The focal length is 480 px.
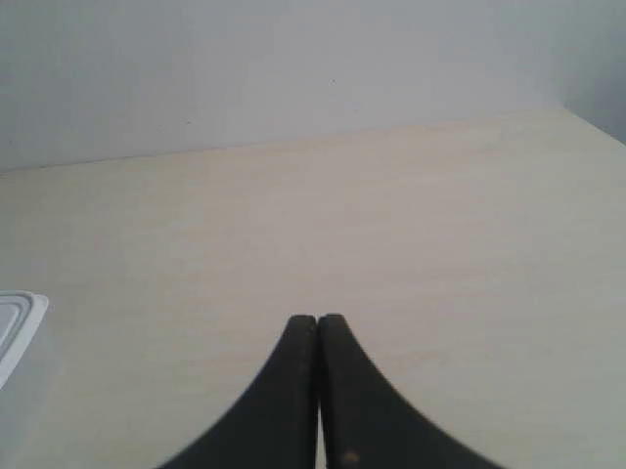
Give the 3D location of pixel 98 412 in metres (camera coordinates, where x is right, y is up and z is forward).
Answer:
(-0.145, -0.135, 0.331)

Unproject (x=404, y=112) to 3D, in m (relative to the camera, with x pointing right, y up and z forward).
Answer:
(0.138, 0.152, 0.718)

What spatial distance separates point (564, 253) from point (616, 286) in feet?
0.17

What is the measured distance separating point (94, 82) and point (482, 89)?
0.55 meters

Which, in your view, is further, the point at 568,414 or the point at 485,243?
the point at 485,243

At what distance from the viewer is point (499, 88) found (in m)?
0.70

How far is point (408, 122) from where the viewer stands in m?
0.73

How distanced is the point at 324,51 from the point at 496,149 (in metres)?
0.27

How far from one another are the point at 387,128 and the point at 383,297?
1.262 feet

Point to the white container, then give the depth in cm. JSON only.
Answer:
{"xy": [19, 327], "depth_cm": 32.3}

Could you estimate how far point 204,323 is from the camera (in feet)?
1.31

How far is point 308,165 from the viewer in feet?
2.11

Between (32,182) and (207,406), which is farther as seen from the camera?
(32,182)

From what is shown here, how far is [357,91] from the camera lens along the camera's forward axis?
696 millimetres

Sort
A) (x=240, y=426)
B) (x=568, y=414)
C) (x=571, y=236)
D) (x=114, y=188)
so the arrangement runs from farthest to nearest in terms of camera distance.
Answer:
1. (x=114, y=188)
2. (x=571, y=236)
3. (x=568, y=414)
4. (x=240, y=426)

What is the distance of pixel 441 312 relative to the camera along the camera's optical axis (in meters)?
0.39

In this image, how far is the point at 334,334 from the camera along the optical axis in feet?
0.34

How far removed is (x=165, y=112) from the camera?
69.9 centimetres
